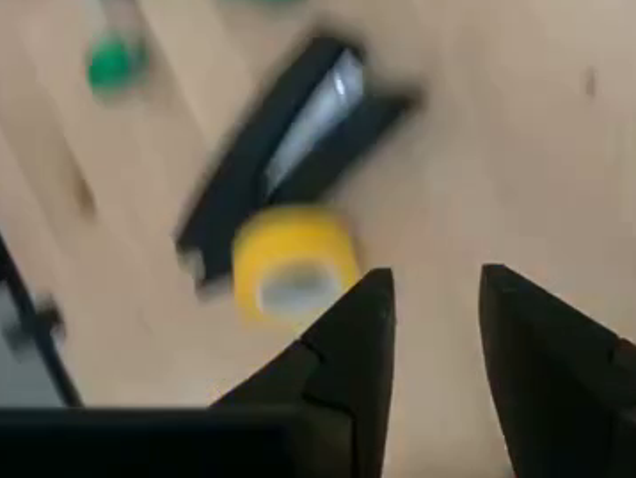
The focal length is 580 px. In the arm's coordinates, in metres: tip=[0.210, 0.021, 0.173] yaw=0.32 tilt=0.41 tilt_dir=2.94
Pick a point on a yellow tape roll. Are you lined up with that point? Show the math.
Yellow tape roll: pixel (295, 258)
Where the gripper would land: (532, 172)
Error right in the image ≈ -0.099 m
Error up in the image ≈ -0.038 m
Image right, in the arm's axes = (cos(yaw), sin(yaw)) = (cos(0.32), sin(0.32)) = (0.949, 0.315)
Image up, in the arm's axes = (-sin(yaw), cos(yaw)) = (-0.315, 0.949)
Move = error right · image right + error up · image up = -0.099 · (0.949, 0.315) + (-0.038) · (-0.315, 0.949) = (-0.082, -0.067) m
Goal = tip + move = (0.210, 0.021) + (-0.082, -0.067) = (0.128, -0.046) m
Length of the move = √((-0.082)² + (-0.067)²) = 0.106 m
Lined up (within 0.02 m)? 0.106 ≥ 0.02, so no
